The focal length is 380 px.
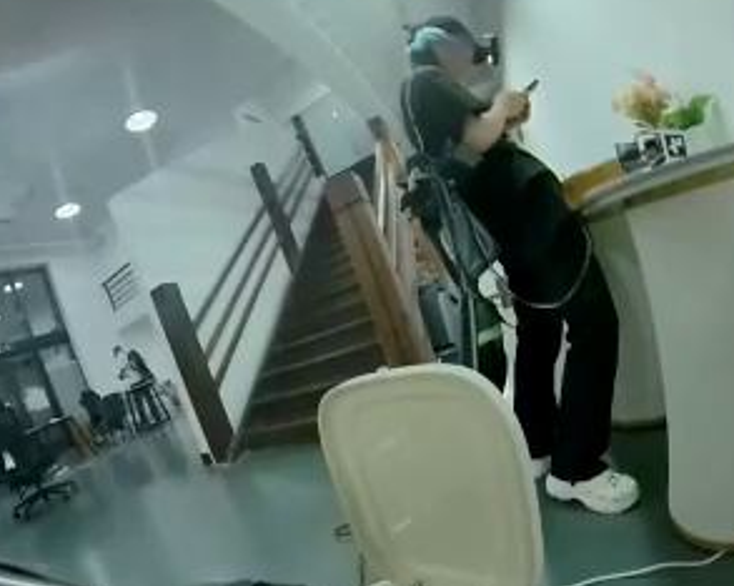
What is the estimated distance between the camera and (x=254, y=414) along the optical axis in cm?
264.8

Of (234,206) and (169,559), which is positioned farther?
(234,206)

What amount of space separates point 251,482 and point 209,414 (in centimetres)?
72.0

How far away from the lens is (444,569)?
32.2cm

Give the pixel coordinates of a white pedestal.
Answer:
(720, 349)

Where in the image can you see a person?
(519,264)

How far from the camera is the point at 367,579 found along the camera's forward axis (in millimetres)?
891

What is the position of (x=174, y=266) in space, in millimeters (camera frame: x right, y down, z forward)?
(-1435, -257, 2661)

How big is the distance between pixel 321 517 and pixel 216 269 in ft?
7.76

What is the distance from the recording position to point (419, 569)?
33.8 centimetres

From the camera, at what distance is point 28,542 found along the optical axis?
1537 millimetres

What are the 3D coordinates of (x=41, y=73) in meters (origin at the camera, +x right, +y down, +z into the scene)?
(-3.466, -2.897, 3.276)

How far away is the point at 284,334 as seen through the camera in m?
3.36

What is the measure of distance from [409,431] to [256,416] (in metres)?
2.56

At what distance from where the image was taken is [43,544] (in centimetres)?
148.3

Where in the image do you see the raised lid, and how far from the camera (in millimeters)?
[434, 487], 321 millimeters

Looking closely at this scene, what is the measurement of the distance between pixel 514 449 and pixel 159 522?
2.13m

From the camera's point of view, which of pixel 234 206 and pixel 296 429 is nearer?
pixel 296 429

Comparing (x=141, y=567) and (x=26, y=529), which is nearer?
(x=141, y=567)

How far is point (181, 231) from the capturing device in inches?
113.93
